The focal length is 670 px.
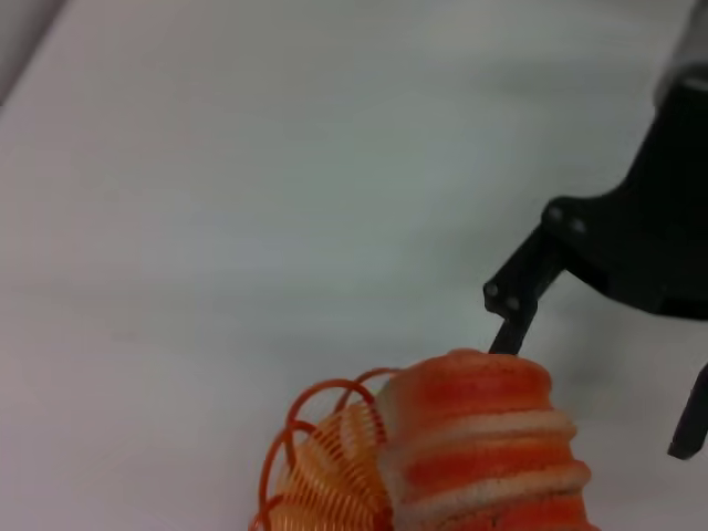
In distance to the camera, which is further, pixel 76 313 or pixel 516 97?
pixel 516 97

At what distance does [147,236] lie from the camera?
0.424 metres

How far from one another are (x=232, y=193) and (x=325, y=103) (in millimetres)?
104

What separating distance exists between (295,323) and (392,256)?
2.84 inches

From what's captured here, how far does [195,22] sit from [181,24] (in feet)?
0.036

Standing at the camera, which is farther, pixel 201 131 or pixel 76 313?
pixel 201 131

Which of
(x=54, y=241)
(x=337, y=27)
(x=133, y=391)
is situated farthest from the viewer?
(x=337, y=27)

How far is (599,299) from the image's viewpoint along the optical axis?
37.5cm

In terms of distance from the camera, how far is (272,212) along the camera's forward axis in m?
0.429

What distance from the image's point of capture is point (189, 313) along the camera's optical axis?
1.269ft

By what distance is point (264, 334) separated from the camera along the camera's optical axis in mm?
376

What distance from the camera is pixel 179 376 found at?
1.190 feet

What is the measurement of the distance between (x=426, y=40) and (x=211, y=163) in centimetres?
19.9

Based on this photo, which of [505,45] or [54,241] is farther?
[505,45]

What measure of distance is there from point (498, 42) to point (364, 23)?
10.8 cm

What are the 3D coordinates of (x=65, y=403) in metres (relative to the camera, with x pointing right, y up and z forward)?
(-0.148, -0.071, 0.358)

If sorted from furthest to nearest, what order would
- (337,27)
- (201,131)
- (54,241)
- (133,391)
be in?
(337,27) > (201,131) > (54,241) > (133,391)

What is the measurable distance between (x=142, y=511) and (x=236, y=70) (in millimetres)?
333

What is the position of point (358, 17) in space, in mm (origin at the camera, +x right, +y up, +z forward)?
(10, 205, 552)

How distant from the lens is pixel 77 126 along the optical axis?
490 millimetres

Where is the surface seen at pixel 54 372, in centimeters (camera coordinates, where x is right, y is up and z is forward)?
(-15.8, -5.6, 36.9)

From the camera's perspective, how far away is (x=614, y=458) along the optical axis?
0.323 metres

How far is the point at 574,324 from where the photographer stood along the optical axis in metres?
0.368
